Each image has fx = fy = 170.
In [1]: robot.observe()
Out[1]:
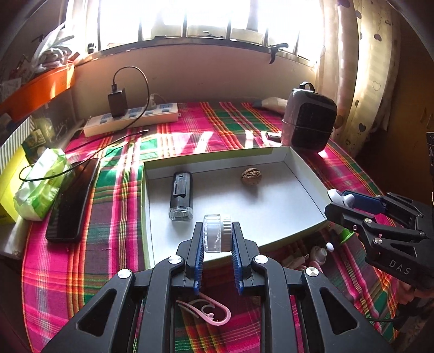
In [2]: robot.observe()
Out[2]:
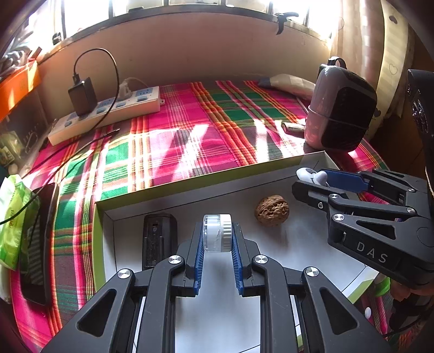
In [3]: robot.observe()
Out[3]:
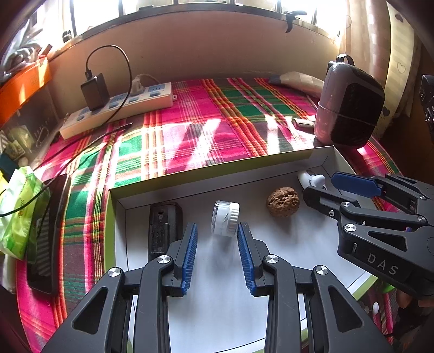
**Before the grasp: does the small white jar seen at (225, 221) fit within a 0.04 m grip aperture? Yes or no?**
yes

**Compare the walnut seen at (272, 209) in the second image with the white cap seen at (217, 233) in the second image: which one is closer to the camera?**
white cap

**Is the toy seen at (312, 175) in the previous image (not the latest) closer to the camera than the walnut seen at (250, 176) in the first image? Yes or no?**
yes

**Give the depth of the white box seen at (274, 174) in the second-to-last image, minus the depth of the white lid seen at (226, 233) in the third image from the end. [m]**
0.062

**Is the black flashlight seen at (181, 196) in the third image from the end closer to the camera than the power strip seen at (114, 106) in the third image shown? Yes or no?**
yes

